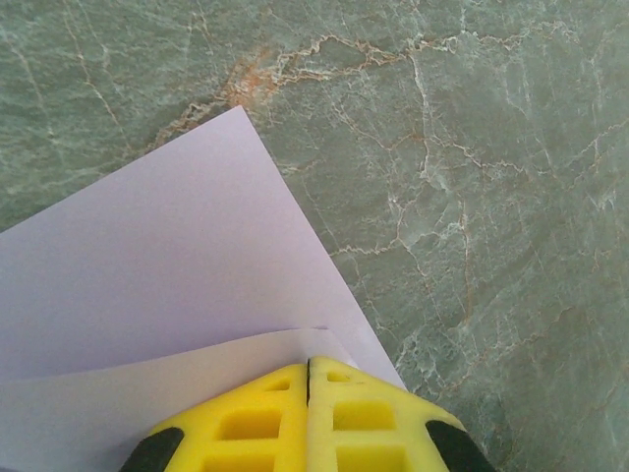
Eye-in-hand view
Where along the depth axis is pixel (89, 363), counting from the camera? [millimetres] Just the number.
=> 68
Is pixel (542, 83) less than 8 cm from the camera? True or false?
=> False.
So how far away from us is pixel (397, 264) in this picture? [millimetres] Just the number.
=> 115
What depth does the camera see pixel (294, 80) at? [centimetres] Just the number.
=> 9.9
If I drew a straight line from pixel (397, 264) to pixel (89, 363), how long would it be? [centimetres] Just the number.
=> 8.2
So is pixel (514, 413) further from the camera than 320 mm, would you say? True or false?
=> False.
